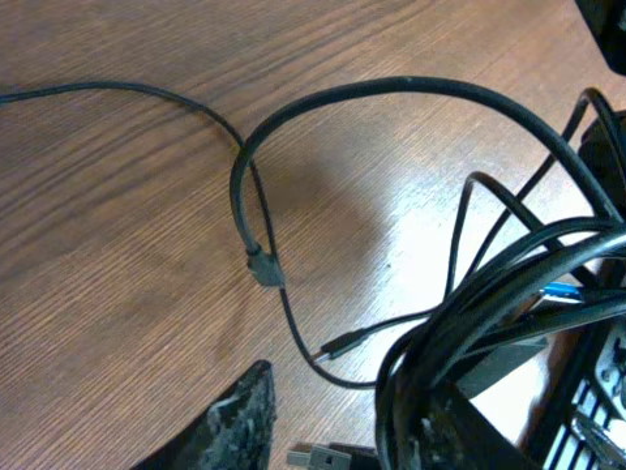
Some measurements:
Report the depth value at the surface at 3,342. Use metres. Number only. 0.194
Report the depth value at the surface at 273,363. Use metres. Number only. 0.244
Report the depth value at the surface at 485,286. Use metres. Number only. 0.086
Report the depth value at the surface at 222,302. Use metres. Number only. 0.237
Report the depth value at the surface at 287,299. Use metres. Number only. 0.252
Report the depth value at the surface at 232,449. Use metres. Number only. 0.063
